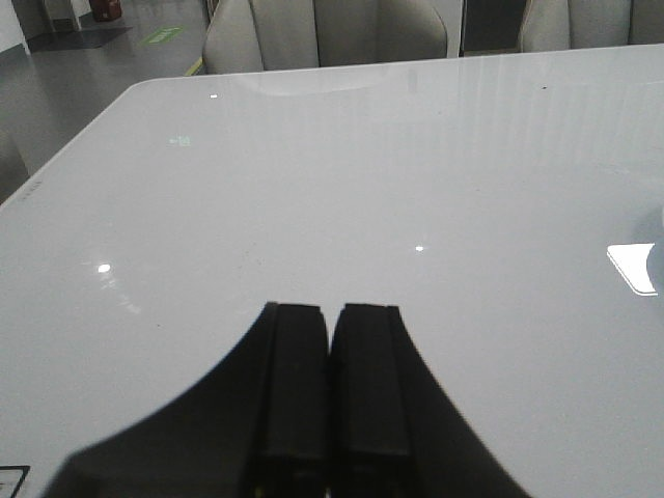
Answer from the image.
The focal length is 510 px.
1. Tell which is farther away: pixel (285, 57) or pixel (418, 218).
Pixel (285, 57).
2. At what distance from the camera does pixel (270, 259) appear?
40.9 centimeters.
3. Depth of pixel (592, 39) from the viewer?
98.2 centimeters.
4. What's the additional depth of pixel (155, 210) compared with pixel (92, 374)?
17.2 centimeters.
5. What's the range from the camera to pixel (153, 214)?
48.7 centimeters.
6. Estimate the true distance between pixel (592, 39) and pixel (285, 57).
60.5 centimeters.
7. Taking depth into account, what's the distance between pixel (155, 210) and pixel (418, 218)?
25.2 centimeters.
